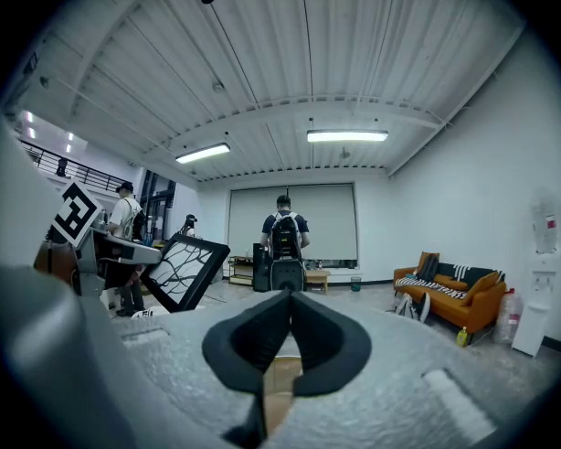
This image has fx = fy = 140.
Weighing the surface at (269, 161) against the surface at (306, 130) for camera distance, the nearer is the surface at (306, 130).
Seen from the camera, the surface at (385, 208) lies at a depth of 3.00 metres.
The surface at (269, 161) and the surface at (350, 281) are 3.54 metres apart.
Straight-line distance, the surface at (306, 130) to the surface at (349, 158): 1.44 metres.
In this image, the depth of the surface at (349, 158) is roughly 2.87 metres.
